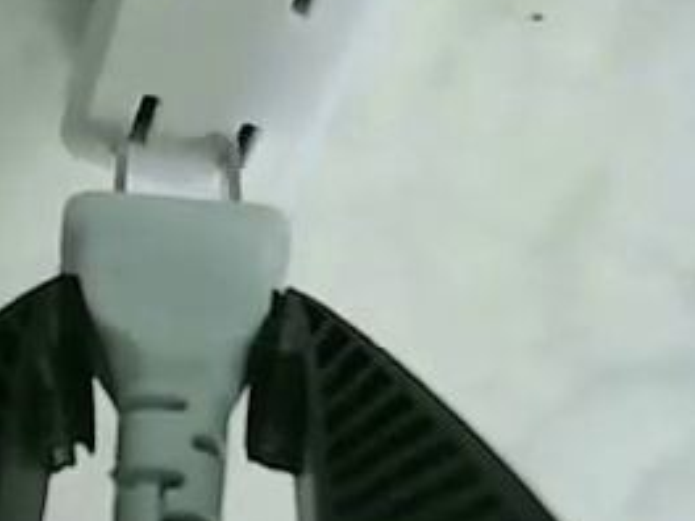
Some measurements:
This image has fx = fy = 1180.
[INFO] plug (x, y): (172, 285)
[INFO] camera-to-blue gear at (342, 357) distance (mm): not in frame
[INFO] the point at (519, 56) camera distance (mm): 174
